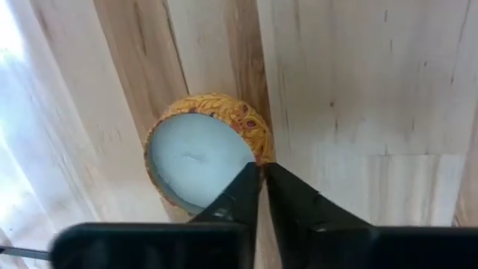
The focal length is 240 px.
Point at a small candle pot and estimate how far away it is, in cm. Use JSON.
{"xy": [208, 137], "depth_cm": 11.6}
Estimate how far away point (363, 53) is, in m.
0.107
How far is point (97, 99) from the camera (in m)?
0.157
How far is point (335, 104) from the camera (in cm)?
11.9
